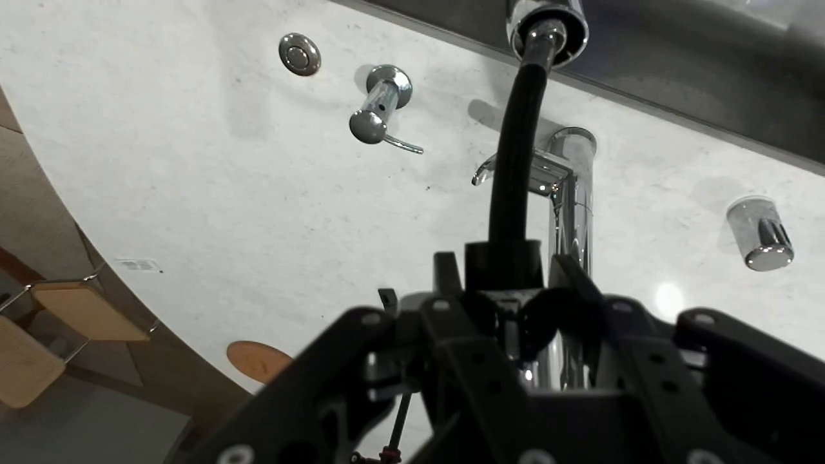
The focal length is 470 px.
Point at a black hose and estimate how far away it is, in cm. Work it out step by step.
Position in the image: (514, 158)
Edges: (497, 151), (532, 155)
Size in pixels = sqrt((532 - 497)^2 + (155 - 151)^2) = 35 px
Real size: about 1.3 cm
Distance from the camera = focal length * real size / size in pixels = 470 * 1.3 / 35 = 17.5 cm
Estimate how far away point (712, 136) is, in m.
0.468
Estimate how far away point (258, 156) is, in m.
0.634
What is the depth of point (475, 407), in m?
0.083
